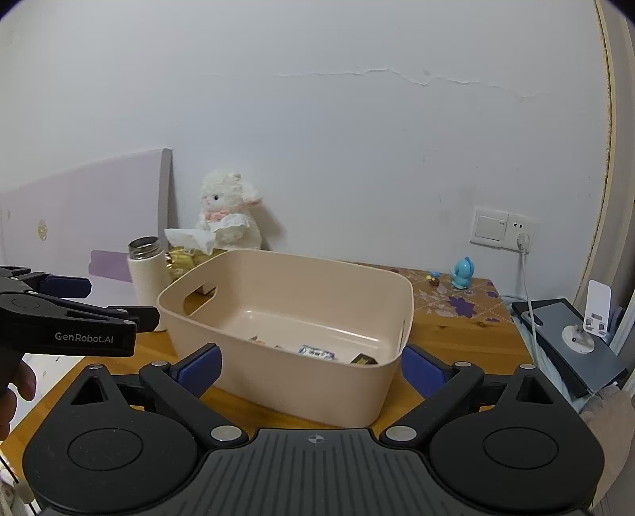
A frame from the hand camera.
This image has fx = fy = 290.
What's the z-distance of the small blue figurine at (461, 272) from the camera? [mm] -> 606
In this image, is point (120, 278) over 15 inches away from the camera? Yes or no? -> yes
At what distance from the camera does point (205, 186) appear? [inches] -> 24.8
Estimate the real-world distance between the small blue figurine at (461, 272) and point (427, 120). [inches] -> 13.7
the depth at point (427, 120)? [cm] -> 55.3
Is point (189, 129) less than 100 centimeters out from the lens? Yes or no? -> yes
